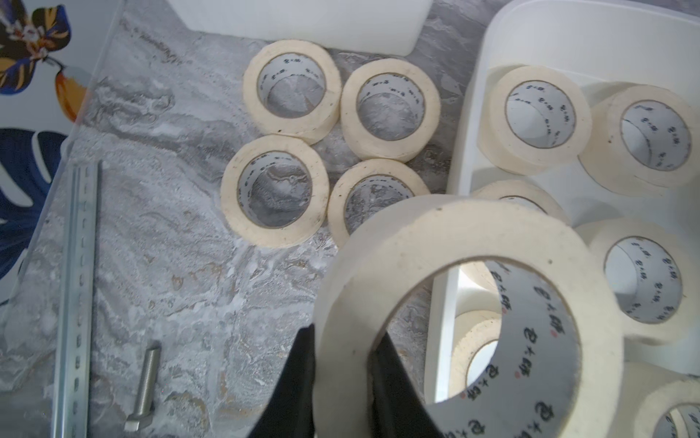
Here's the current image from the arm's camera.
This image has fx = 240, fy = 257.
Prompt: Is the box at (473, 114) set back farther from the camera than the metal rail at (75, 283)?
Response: No

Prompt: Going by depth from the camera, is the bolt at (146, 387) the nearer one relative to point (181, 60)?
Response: Yes

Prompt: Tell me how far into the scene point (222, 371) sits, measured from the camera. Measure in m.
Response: About 0.260 m

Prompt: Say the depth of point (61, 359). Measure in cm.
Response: About 25.5 cm

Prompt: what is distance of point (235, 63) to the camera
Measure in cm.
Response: About 32.8 cm

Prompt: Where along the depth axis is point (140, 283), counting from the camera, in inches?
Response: About 10.8 in

